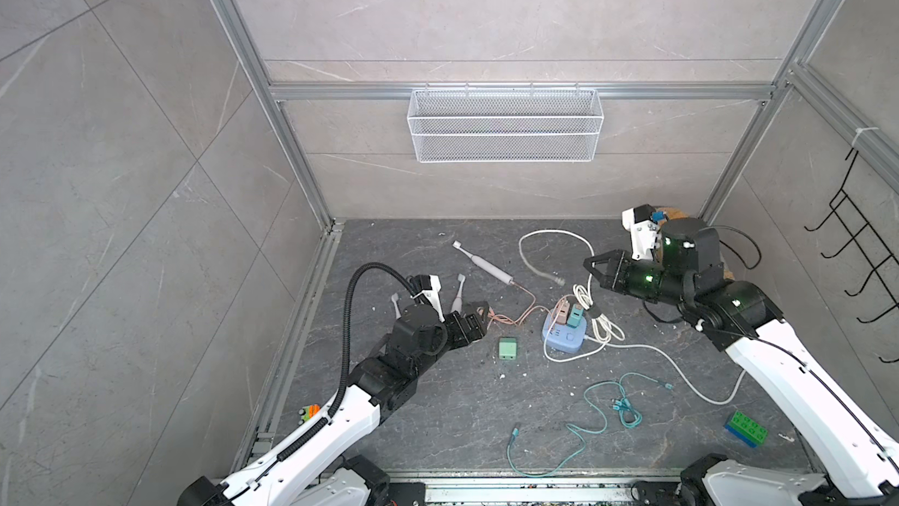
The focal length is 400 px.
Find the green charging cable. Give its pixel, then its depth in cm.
(651, 377), 91.3 cm
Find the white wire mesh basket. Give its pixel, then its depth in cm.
(530, 131), 90.0 cm
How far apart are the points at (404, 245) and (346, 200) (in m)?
0.24
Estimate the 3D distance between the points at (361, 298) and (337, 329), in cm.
10.2
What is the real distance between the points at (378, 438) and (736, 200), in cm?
113.0
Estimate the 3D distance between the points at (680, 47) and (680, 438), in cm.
84.3
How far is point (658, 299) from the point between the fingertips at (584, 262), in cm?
15.8
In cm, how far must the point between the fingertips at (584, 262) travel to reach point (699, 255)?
23.0
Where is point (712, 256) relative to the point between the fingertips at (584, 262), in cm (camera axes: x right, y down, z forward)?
12.3, -1.2, -19.5
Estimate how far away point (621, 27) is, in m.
0.84
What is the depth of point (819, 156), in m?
0.85
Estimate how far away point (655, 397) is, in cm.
88.8
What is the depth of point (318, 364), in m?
0.94
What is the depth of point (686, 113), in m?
1.00
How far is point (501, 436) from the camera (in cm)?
83.2
